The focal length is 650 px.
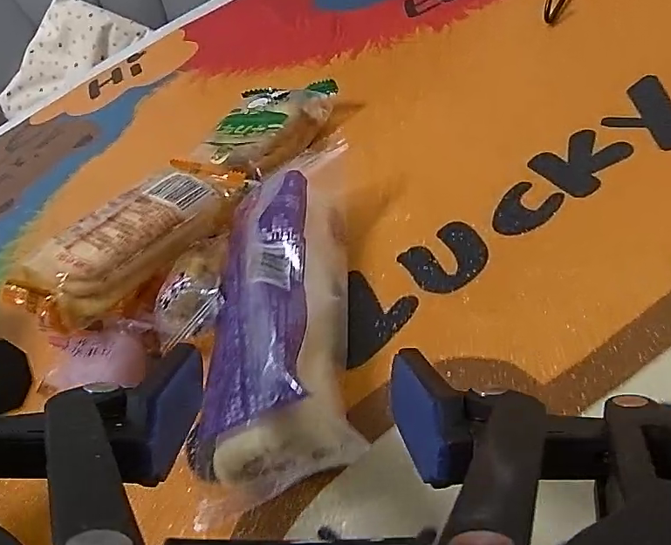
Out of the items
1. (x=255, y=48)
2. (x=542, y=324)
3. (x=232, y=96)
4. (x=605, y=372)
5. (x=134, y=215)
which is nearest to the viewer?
(x=605, y=372)

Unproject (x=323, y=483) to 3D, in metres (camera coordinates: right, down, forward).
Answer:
(-0.003, 0.064, 0.192)

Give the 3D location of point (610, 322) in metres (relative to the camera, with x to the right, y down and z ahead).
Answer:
(0.086, 0.017, 0.191)

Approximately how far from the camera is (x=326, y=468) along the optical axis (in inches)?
7.64

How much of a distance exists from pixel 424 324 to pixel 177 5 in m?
0.92

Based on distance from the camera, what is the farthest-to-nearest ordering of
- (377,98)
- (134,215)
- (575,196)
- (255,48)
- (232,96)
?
(255,48)
(232,96)
(377,98)
(134,215)
(575,196)

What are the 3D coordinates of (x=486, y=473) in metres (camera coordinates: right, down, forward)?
(0.019, 0.025, 0.077)

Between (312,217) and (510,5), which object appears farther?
(510,5)

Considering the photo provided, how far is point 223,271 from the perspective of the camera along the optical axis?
0.23 m

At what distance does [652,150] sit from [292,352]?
157 mm

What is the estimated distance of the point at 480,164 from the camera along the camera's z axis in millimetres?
262

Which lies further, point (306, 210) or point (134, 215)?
point (134, 215)

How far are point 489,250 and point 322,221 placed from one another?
0.06 m

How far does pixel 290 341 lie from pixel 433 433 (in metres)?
0.10

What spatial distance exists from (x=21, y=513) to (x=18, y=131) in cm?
38.6

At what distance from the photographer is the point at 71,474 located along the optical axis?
7.2 cm

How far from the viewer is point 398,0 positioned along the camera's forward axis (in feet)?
1.30

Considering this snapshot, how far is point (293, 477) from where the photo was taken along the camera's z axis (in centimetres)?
18.8

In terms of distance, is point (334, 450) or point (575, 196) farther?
point (575, 196)

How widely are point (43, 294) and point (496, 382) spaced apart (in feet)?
0.55

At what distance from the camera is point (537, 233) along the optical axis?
226 millimetres

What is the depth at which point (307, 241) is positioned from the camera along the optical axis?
22.3cm

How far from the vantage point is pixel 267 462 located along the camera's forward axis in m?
0.18
